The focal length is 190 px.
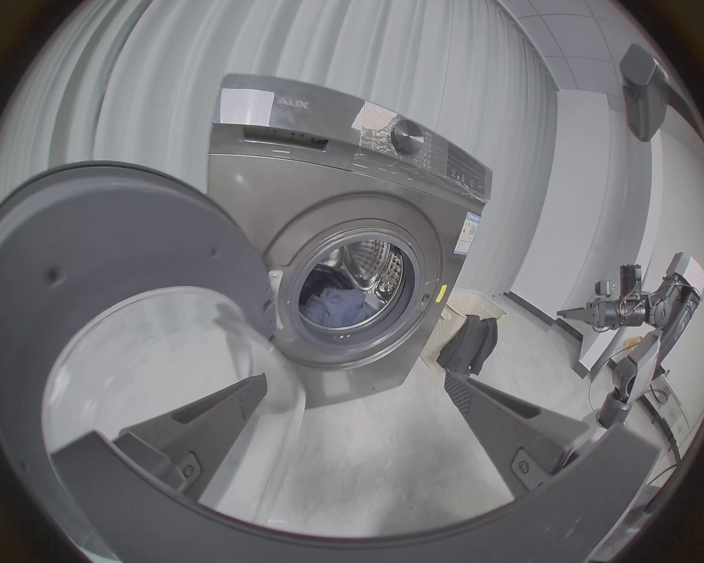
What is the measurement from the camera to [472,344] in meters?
0.689

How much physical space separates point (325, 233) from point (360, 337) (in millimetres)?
321

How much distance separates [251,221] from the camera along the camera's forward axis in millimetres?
264

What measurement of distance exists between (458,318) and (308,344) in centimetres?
59.9

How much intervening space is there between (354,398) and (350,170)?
709 millimetres

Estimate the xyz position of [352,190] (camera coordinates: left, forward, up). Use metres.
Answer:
(-0.004, 0.292, 0.146)

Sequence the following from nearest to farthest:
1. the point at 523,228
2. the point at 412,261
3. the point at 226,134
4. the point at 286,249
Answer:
the point at 226,134 → the point at 286,249 → the point at 412,261 → the point at 523,228

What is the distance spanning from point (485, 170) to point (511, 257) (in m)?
1.968

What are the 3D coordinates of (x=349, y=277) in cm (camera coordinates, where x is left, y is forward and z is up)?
(0.5, 74.0, 1.1)

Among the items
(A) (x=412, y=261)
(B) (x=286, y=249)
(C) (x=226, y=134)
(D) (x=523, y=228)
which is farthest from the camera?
(D) (x=523, y=228)

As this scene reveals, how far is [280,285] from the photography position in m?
0.339

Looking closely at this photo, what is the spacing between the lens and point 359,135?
0.245 metres

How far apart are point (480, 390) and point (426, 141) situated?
0.385 m

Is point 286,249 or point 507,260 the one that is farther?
point 507,260

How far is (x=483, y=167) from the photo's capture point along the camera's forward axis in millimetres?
360

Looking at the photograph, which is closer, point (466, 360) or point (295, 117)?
point (295, 117)

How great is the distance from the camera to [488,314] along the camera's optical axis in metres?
0.896

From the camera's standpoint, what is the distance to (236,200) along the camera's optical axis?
0.240 meters

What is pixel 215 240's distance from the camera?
0.146 meters

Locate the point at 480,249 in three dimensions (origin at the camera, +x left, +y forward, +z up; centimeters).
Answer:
(-105.7, 136.4, 25.1)

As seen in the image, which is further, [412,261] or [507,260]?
[507,260]

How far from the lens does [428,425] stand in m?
0.587

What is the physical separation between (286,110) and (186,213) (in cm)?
20.3
